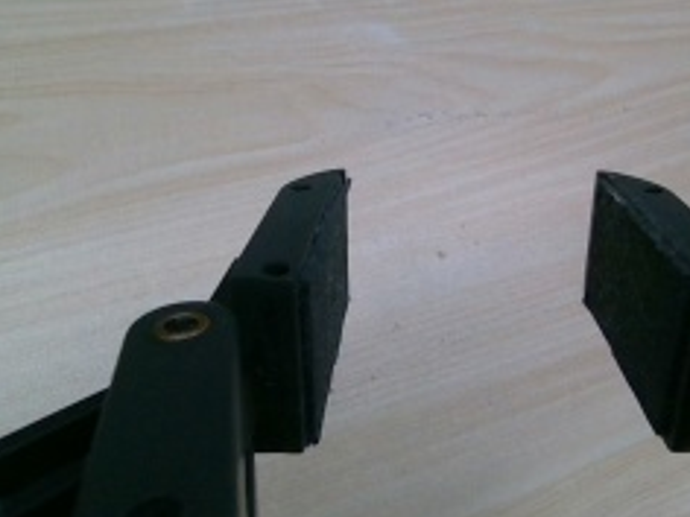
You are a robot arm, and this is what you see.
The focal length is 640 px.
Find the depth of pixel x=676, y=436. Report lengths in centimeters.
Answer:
roughly 8.3 cm
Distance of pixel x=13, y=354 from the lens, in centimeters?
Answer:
roughly 17.1 cm
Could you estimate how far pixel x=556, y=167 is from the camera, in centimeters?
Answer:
roughly 21.6 cm
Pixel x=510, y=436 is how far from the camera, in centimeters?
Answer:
roughly 16.9 cm
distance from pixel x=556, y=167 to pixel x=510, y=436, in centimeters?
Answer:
roughly 9.8 cm
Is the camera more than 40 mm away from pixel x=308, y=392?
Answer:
yes
